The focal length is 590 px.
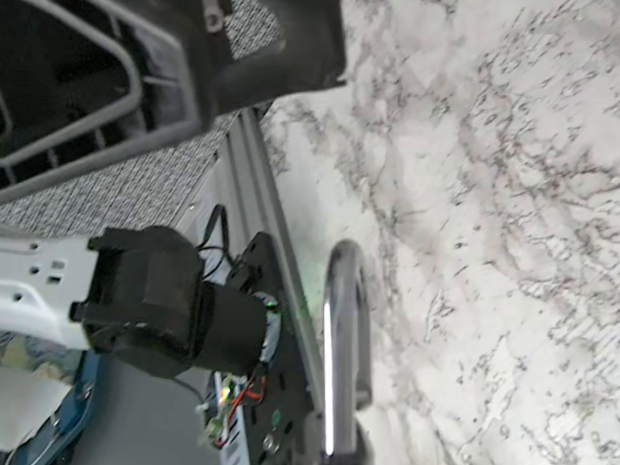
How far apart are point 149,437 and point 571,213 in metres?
0.496

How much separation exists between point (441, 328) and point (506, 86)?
15.0 cm

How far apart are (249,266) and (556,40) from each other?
0.326 meters

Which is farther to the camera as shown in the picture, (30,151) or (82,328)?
(82,328)

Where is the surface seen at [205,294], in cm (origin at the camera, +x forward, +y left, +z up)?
(45.7, 7.8, -4.2)

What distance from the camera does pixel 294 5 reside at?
0.325ft

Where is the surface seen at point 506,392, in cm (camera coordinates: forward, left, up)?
(30.1, -10.1, -7.5)

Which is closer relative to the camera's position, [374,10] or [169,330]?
[169,330]

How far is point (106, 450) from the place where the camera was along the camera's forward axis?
720mm

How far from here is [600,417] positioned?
0.257 meters

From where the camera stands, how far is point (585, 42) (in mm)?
322

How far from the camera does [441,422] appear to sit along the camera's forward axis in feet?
1.083

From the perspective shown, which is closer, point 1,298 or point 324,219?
point 1,298

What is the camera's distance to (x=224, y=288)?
468mm

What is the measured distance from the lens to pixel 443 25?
43.9 cm

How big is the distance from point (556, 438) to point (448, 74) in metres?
0.246

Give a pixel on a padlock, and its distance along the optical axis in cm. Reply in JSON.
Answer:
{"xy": [333, 343], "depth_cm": 9.0}

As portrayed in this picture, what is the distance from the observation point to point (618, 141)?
0.286 meters
